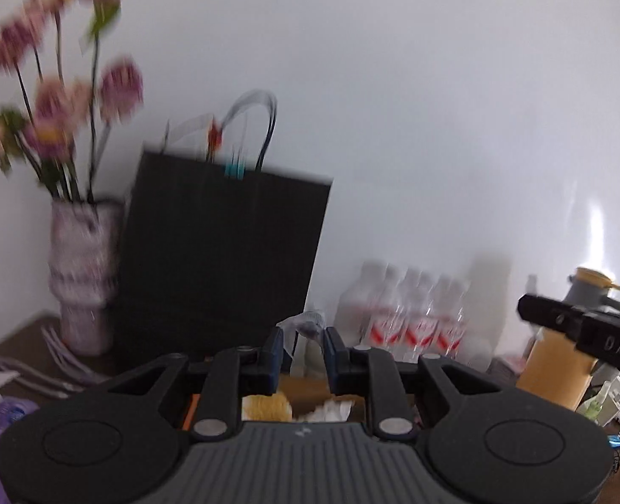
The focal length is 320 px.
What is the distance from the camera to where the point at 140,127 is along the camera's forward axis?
0.430 metres

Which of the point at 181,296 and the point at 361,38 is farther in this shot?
the point at 361,38

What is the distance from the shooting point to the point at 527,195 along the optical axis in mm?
515

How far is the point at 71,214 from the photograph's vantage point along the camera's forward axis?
333 mm

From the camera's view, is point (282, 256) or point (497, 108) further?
point (497, 108)

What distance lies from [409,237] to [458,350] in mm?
229

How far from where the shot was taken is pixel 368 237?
501 mm

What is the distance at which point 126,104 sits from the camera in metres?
0.279

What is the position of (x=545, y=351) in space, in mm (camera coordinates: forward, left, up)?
(406, -397, -165)

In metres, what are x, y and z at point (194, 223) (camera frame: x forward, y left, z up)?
(0.371, 0.142, 0.036)

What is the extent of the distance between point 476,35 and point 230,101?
48.5 centimetres

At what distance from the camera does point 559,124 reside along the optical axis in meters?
0.491

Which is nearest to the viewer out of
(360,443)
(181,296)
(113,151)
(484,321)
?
(360,443)

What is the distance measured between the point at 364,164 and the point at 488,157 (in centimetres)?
24.3

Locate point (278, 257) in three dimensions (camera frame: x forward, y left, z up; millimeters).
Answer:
(379, 38, -7)

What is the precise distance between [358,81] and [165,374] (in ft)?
1.634

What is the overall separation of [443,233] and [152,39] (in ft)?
1.988

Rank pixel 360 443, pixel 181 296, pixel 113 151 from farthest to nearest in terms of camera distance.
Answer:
pixel 113 151, pixel 181 296, pixel 360 443

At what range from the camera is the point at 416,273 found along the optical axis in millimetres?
518

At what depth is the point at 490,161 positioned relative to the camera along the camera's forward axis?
1.627 feet

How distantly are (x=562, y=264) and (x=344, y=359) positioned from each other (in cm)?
72.3

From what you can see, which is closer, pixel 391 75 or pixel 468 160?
pixel 391 75

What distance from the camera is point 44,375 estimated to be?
0.319 metres
